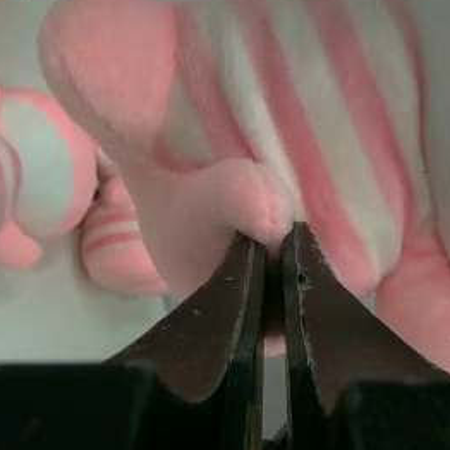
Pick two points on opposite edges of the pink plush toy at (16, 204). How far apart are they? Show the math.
Physical span ≈ 12.9 cm
Edges: (11, 269), (26, 91)
Span in pixels = √((26 - 11)² + (269 - 91)²) = 179 px
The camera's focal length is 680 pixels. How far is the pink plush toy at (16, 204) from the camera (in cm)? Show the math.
Depth = focal length · physical span / span in pixels = 680 · 12.9 / 179 = 49.0 cm
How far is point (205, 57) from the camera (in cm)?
15.2
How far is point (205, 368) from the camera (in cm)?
7.3
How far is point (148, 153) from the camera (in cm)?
15.6
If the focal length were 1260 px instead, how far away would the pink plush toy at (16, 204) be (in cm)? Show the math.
Depth = focal length · physical span / span in pixels = 1260 · 12.9 / 179 = 90.8 cm
